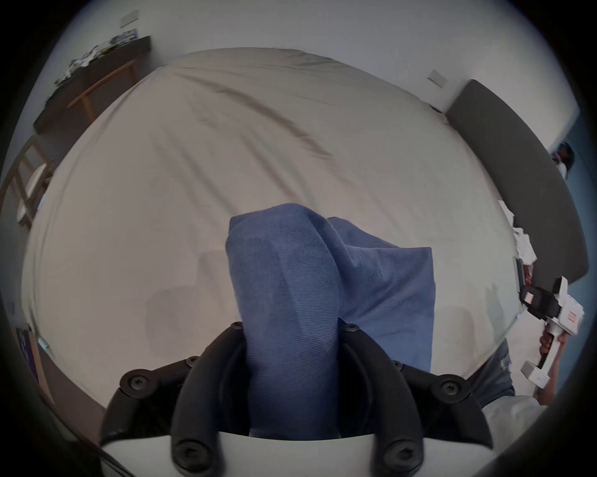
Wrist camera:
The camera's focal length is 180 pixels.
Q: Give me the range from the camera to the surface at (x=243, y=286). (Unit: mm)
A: 97
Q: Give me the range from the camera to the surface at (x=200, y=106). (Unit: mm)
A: 260
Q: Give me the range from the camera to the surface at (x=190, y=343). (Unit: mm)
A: 127
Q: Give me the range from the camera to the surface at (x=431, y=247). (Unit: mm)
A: 234
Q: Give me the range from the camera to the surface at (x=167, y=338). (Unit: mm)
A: 122
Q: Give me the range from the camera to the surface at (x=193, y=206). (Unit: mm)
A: 179
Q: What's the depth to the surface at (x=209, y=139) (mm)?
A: 225
